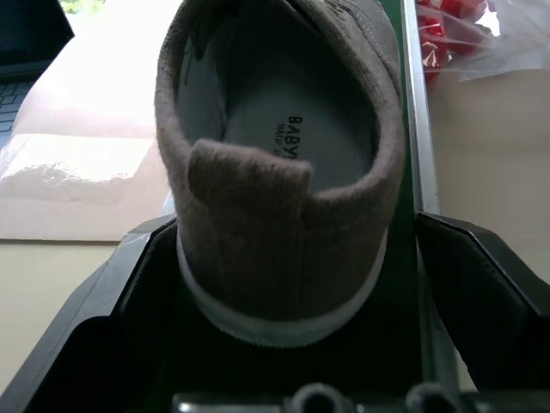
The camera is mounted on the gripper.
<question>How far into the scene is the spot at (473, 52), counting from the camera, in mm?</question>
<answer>The spot at (473, 52) sits about 234 mm away.</answer>
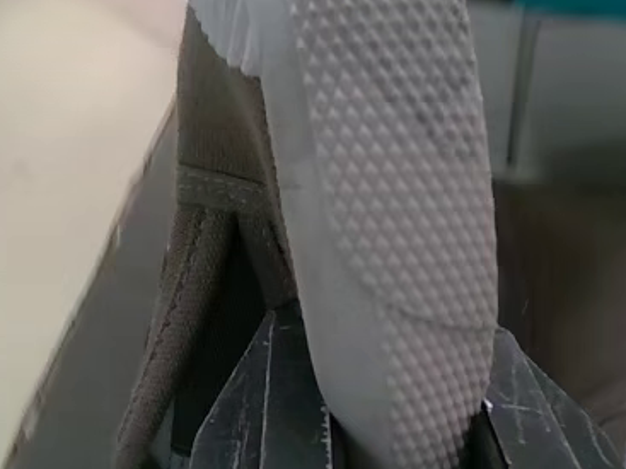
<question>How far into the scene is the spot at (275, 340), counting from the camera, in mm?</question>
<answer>The spot at (275, 340) sits about 76 mm away.</answer>
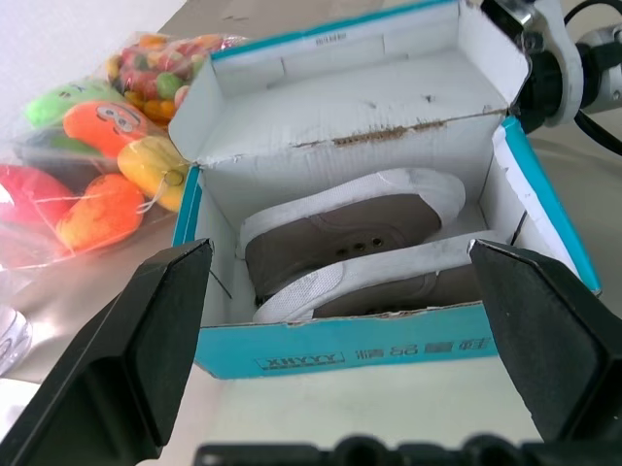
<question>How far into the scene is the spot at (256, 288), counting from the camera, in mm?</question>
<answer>The spot at (256, 288) sits about 269 mm away.</answer>
